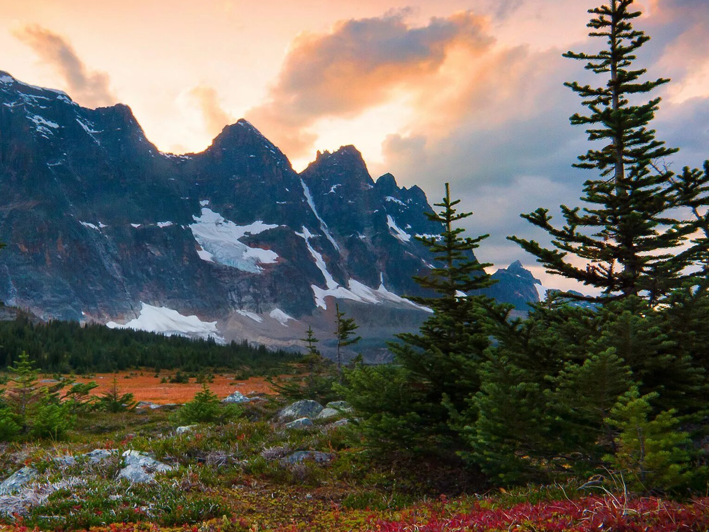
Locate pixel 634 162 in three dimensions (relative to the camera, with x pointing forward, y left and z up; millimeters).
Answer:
(11579, -5154, 1843)

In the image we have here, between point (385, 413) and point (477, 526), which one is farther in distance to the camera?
point (385, 413)

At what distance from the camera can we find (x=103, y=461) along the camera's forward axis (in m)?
10.5

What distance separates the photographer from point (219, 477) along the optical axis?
33.4 feet

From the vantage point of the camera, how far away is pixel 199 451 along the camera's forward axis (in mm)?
12387

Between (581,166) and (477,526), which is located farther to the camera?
(581,166)

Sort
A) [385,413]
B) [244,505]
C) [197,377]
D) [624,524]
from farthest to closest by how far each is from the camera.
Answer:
[197,377] → [385,413] → [244,505] → [624,524]

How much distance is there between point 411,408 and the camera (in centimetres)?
1086

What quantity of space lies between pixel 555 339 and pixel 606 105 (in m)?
5.52

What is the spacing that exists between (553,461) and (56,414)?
46.3 feet

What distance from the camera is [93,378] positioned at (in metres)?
63.3

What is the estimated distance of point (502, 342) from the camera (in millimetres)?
9675

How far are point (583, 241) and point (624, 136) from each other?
226cm

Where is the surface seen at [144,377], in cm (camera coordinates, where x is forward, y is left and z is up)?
(7027, 3106, -1651)

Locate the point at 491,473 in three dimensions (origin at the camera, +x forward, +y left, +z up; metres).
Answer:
(9.54, -2.31, -3.77)

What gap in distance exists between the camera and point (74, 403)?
19.3m

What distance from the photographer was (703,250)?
1088 centimetres

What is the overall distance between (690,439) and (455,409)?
3711 millimetres

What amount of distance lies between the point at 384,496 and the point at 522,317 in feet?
13.1

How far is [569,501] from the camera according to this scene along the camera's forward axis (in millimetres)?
6902

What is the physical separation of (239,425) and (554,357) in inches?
452

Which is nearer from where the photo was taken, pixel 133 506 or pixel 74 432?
pixel 133 506

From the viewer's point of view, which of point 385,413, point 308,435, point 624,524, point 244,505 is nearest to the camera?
point 624,524
